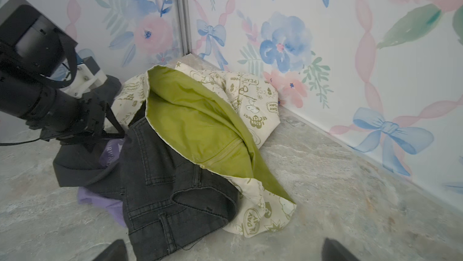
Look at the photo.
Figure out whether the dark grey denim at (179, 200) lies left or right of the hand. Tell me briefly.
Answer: I'd say left.
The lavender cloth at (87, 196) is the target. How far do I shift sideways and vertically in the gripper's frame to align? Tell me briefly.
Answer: Shift 24.0 centimetres to the left and 16.9 centimetres down.
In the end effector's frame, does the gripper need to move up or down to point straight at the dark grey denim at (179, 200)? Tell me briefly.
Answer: It's down.
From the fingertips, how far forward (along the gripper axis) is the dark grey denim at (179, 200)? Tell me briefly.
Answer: Roughly 19.3 centimetres.
